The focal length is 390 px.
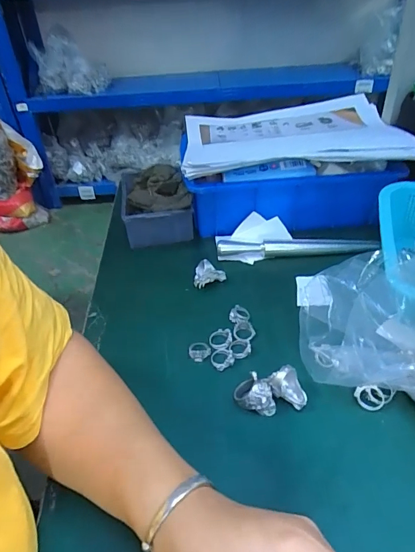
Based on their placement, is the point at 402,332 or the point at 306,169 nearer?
the point at 402,332

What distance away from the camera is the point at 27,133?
2.306m

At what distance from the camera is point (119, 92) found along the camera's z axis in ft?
7.404

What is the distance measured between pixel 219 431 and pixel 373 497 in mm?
128

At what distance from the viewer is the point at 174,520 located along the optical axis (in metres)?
0.210

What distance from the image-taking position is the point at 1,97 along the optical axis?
7.423 ft

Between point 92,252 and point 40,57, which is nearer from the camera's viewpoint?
point 92,252

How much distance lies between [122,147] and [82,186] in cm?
33.5

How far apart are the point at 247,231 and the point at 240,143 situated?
14.8 cm

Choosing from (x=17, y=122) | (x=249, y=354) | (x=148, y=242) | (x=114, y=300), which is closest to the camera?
(x=249, y=354)

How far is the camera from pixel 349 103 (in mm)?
624

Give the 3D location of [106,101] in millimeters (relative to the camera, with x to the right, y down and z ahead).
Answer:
(-612, -1062, 2376)

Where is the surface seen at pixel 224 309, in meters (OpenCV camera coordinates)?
(0.019, 0.037, 0.436)

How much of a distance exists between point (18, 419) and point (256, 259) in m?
0.342

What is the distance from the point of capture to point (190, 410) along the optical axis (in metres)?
0.362

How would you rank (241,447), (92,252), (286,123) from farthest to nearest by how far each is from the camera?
(92,252) > (286,123) > (241,447)

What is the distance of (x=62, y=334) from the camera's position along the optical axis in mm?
291

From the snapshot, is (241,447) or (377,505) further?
(241,447)

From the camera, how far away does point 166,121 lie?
2.334 m

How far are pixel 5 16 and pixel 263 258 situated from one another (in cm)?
239.4

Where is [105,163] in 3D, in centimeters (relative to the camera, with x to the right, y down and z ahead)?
(-64.1, -71.3, 246.3)

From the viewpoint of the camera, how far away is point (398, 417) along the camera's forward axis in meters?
0.331

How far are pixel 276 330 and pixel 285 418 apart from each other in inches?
3.86
